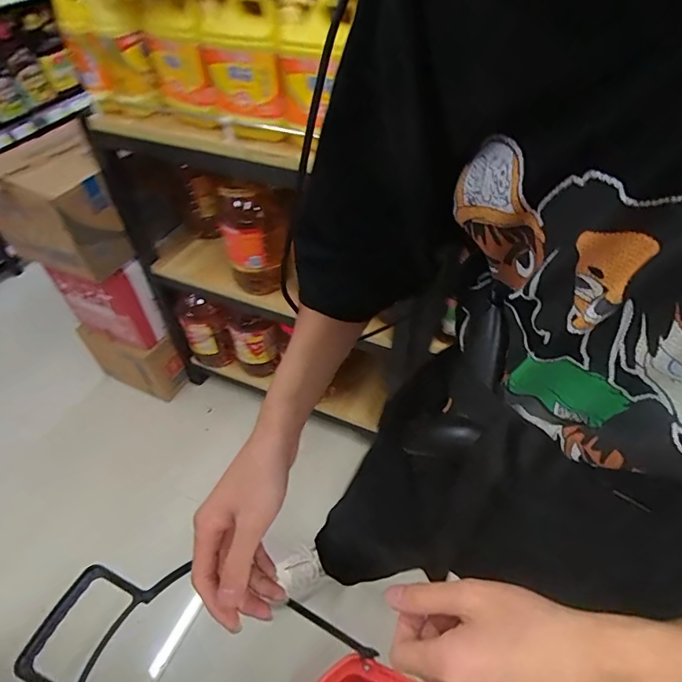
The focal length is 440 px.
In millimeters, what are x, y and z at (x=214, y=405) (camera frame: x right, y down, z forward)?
(-427, 217, 1498)

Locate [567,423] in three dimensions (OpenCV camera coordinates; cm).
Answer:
(15.5, 5.6, 30.2)

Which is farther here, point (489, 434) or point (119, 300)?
point (119, 300)

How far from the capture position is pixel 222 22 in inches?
27.11

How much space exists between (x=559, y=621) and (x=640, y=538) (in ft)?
0.31

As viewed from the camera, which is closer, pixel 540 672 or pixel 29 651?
pixel 540 672

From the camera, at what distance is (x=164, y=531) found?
1.39 m

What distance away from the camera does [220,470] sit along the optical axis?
1.47 m

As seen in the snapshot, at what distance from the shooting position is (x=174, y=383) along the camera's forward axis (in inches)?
58.50

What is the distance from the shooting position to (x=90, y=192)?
100.7cm

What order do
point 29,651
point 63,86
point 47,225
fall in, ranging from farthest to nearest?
point 63,86 > point 47,225 > point 29,651

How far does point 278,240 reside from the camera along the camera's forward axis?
102.0cm

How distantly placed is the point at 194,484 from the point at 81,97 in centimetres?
194.8

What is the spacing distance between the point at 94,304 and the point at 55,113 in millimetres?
1230

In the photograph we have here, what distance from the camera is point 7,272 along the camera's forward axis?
1832 mm

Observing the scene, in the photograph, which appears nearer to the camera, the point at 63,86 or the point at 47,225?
the point at 47,225

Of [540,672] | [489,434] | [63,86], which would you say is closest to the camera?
[540,672]

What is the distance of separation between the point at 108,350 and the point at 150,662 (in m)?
0.83

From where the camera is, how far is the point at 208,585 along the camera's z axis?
1.137 feet

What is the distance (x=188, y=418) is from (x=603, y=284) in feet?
4.65

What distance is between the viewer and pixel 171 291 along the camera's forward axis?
124.3 centimetres

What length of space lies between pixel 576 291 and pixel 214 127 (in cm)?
78.9

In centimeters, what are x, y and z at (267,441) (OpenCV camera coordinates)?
(-6.1, 8.4, 37.0)
